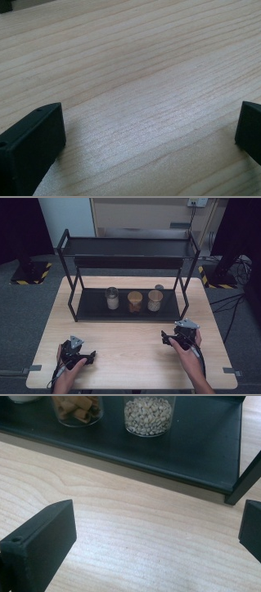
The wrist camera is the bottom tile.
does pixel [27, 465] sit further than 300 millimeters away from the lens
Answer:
no
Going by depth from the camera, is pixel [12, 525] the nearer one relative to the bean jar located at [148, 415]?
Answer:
yes
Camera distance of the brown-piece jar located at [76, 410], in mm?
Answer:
223
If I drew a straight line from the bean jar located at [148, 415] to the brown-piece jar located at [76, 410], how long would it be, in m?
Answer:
0.091
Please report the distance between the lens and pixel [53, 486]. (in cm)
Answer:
19.9
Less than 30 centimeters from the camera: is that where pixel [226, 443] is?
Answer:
yes
